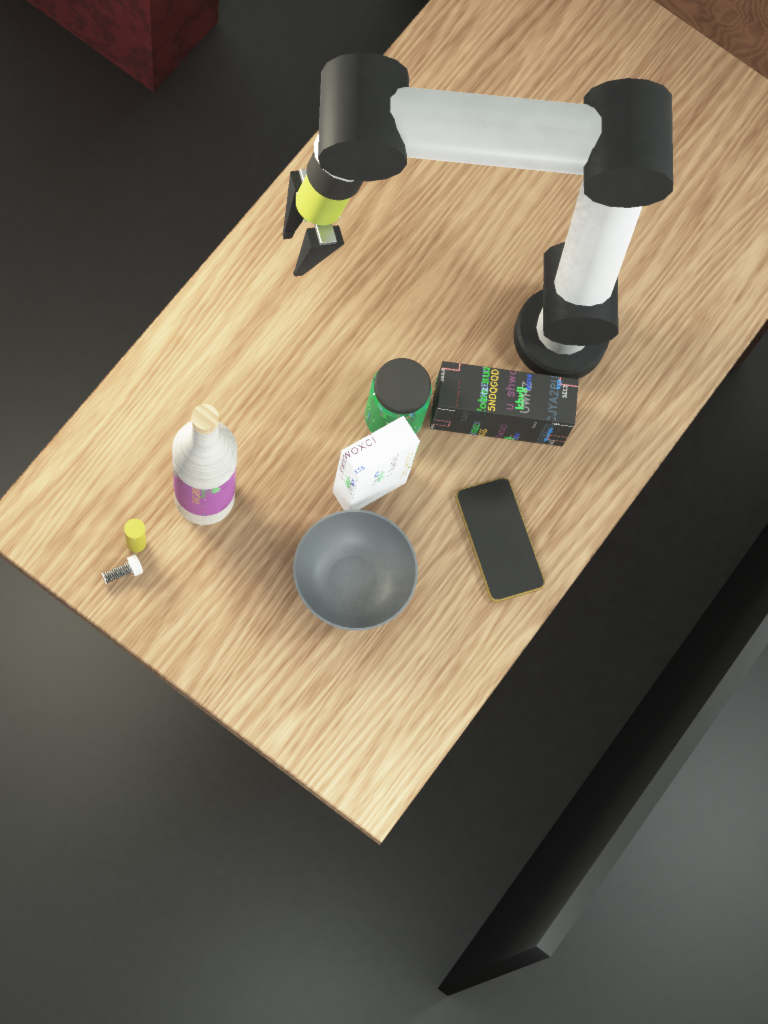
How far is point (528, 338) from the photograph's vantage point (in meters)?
2.500

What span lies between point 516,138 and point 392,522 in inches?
22.69

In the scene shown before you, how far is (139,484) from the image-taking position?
2.433 metres

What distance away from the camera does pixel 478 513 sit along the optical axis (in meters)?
2.454

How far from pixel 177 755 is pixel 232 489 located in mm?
907

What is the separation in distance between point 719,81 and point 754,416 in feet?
2.845

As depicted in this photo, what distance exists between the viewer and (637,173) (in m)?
1.974

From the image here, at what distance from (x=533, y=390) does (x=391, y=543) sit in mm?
262

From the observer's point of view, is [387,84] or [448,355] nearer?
[387,84]

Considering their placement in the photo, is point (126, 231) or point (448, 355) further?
point (126, 231)

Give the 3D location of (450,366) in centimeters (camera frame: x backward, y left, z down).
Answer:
(-242.0, -8.3, -18.2)

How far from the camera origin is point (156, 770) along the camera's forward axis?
3.131 m

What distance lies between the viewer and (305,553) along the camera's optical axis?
7.858 feet

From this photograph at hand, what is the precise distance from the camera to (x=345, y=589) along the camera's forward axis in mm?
2414

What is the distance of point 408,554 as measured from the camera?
239.6 centimetres

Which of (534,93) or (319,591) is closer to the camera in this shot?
(319,591)

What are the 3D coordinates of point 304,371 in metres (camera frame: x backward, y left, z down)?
(-2.496, 0.103, -0.182)

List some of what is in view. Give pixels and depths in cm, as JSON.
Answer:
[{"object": "jar", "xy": [398, 395], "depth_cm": 236.7}, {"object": "phone", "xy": [500, 539], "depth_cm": 244.6}]
